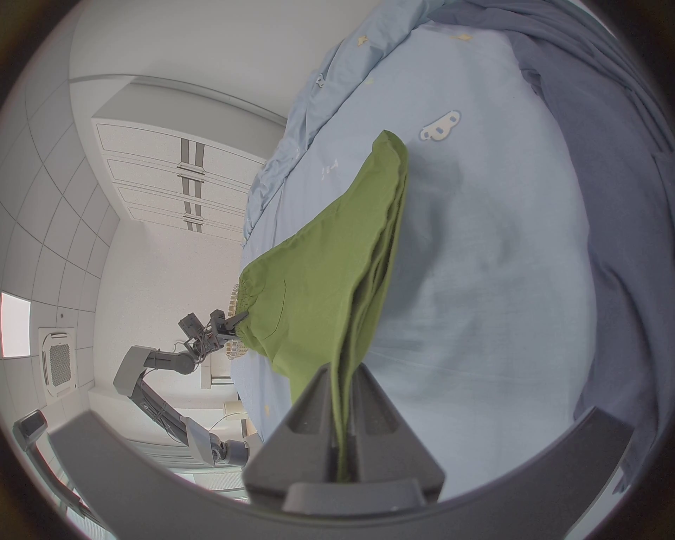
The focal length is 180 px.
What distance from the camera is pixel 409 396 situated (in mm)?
133

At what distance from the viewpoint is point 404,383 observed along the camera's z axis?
0.461ft

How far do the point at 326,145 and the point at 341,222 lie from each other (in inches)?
11.22

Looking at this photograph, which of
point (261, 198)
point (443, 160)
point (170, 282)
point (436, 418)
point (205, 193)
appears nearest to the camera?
point (436, 418)

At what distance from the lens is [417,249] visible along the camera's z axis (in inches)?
6.21

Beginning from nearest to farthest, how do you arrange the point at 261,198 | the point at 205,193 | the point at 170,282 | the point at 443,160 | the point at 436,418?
the point at 436,418 → the point at 443,160 → the point at 261,198 → the point at 205,193 → the point at 170,282

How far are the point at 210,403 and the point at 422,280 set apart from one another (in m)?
3.989

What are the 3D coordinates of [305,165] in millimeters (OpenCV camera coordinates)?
(-89, -303, 475)

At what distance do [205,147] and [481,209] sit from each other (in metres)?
1.533

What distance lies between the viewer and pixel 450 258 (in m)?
0.131

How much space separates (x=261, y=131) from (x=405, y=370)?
1697 millimetres

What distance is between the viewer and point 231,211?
5.530ft

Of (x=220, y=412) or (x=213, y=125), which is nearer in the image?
(x=213, y=125)

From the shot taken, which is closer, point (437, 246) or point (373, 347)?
point (437, 246)

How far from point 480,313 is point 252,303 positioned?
477 mm

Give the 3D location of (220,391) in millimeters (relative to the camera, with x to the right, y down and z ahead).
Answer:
(-2080, 2169, 2569)

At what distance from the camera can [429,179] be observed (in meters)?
0.156

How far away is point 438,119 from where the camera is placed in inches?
5.85

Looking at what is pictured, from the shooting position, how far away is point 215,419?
2.328m

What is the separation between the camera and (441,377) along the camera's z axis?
0.117 meters

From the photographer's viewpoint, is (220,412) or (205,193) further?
(220,412)

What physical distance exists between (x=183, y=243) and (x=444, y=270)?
118.76 inches

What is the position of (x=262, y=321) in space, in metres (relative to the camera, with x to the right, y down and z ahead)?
(-0.158, 0.109, 0.367)
